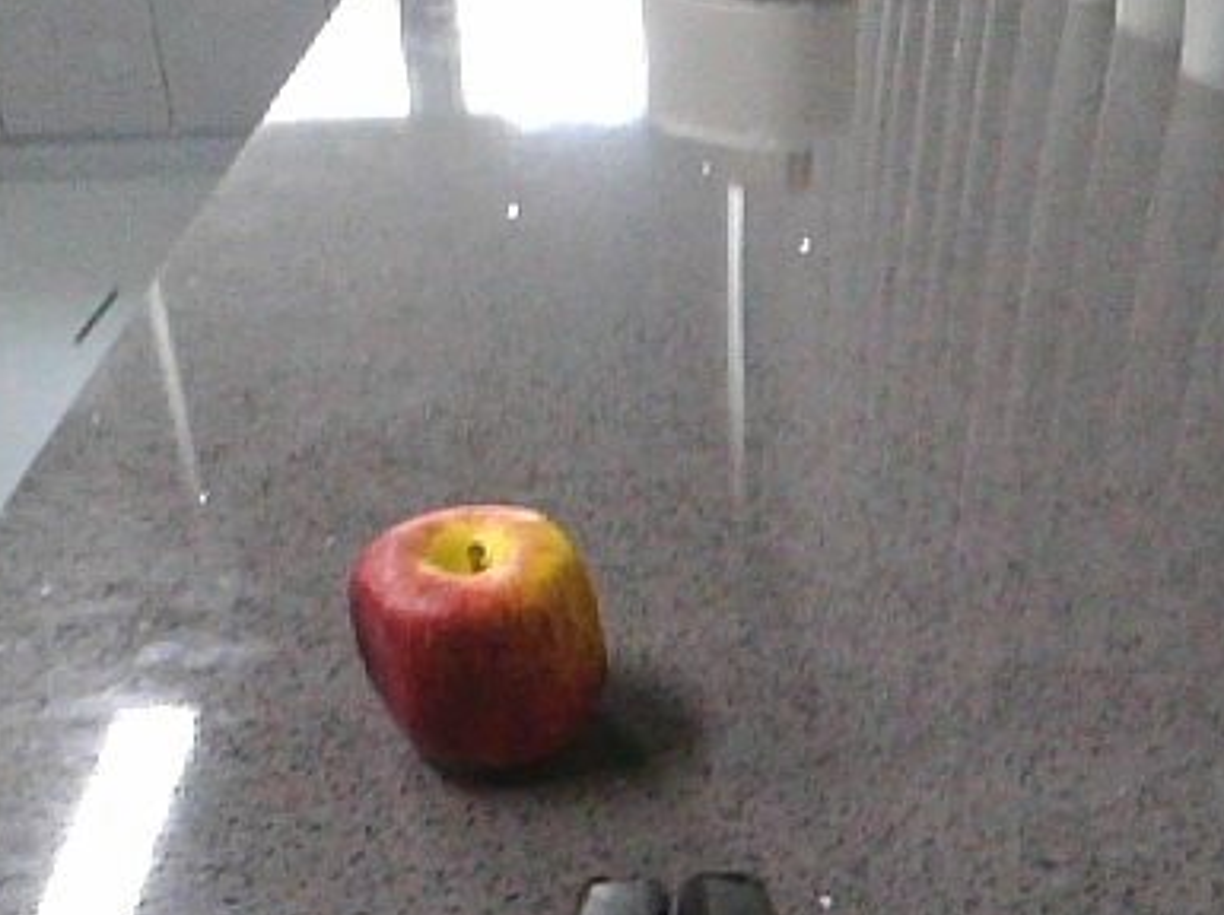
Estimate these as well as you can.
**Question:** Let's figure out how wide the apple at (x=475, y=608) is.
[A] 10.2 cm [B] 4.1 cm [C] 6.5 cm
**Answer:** [C]

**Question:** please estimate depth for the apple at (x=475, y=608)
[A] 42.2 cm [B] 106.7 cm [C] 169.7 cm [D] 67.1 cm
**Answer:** [A]

